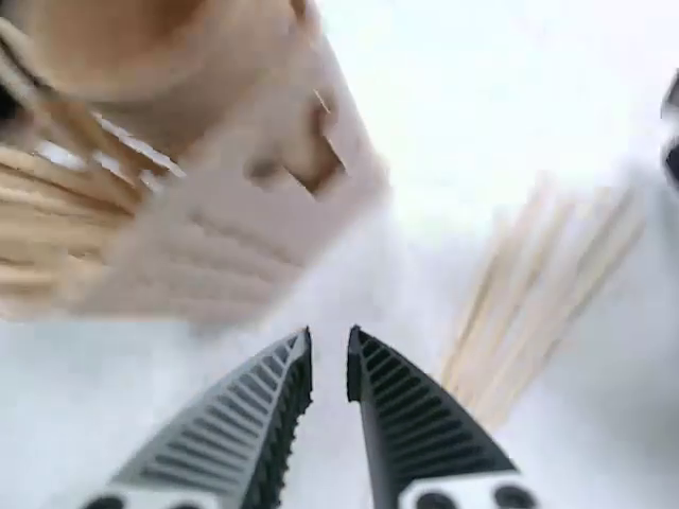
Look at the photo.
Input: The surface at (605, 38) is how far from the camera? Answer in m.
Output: around 0.277 metres
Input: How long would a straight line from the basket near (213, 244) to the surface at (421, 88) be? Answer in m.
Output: around 0.170 metres
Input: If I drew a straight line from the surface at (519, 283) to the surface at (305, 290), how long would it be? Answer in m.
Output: around 0.123 metres
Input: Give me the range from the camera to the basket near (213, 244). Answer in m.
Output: around 0.209 metres
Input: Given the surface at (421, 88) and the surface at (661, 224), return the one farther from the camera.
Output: the surface at (421, 88)
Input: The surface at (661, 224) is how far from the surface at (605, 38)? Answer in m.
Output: around 0.111 metres
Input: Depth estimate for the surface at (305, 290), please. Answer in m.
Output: around 0.296 metres
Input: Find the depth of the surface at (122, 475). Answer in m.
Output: around 0.077 metres
